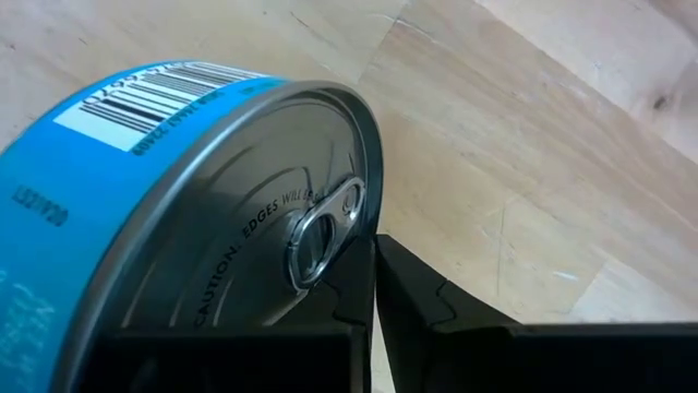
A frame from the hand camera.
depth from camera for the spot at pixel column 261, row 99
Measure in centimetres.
6.9 cm
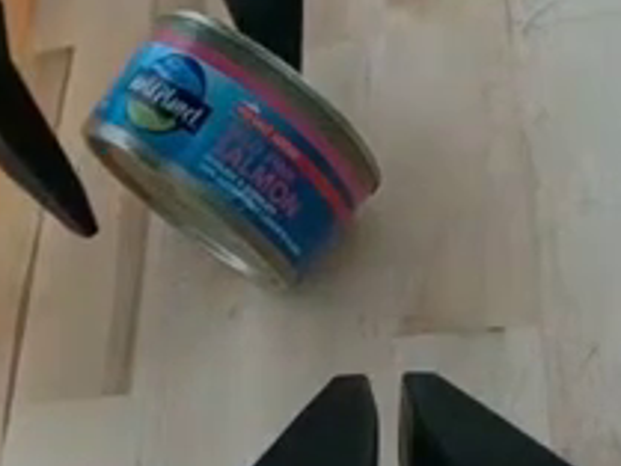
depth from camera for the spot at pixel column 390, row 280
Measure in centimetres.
30.8 cm
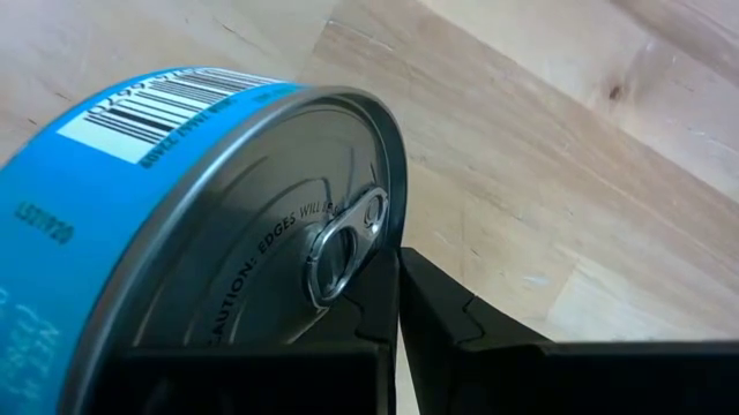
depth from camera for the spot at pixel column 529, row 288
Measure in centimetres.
13.1 cm
